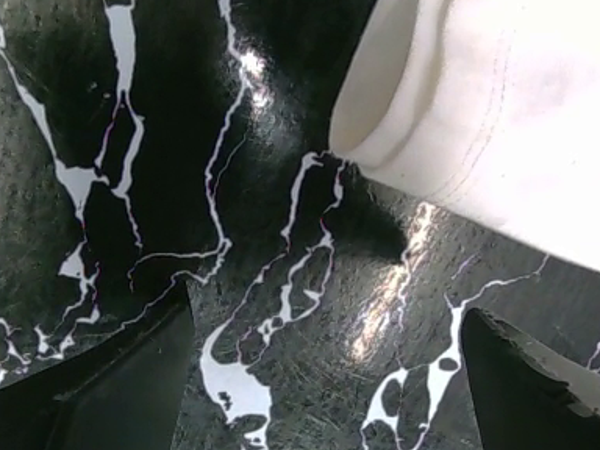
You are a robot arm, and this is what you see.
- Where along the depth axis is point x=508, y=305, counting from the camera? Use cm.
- 17.8 centimetres
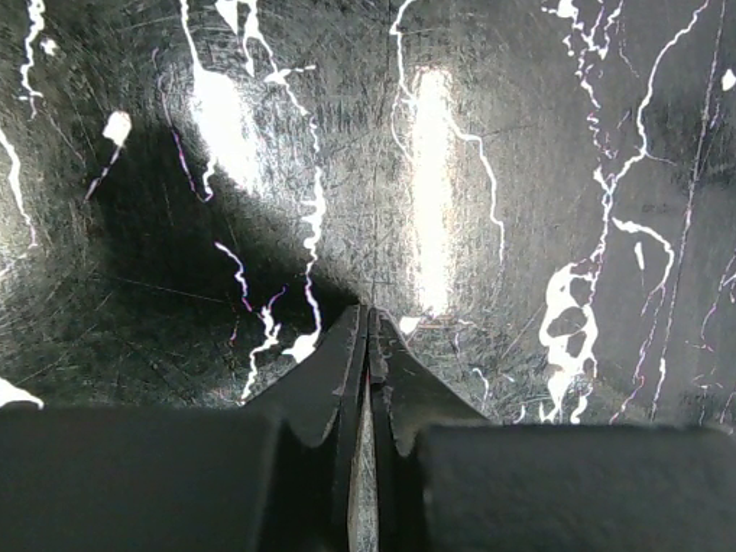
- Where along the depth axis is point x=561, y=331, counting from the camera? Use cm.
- 18.9 centimetres
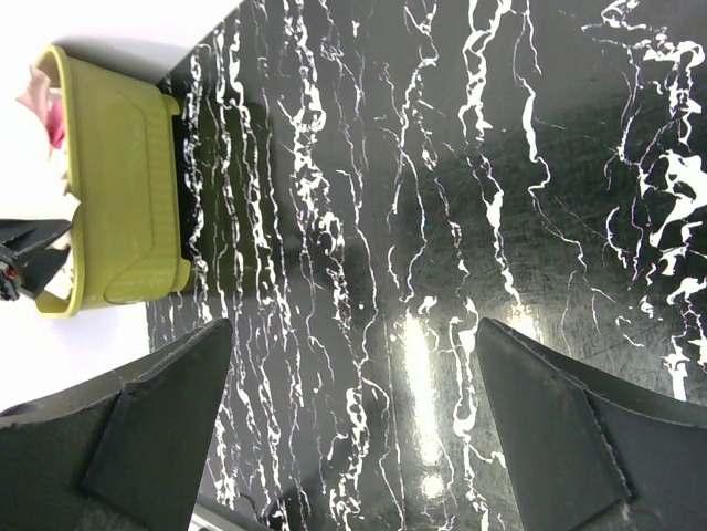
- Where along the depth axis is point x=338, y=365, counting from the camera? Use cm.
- 46.9 centimetres
